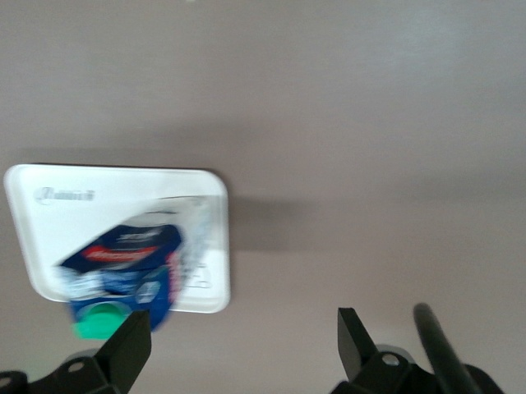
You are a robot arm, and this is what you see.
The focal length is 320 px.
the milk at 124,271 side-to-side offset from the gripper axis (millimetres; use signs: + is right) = -96
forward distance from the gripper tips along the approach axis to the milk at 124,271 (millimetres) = 79
